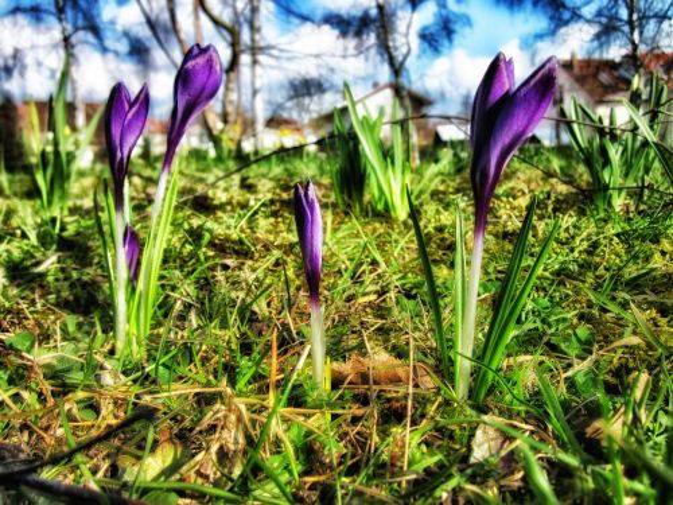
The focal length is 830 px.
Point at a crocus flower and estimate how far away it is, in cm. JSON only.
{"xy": [493, 155], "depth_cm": 27.5}
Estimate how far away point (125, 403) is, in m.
0.332
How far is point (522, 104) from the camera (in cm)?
26.4
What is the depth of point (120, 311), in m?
0.379
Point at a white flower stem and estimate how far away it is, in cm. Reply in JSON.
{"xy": [470, 317], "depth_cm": 28.9}
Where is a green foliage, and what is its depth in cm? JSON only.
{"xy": [510, 300], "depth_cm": 29.6}
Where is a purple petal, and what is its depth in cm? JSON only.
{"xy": [509, 132], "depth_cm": 27.0}
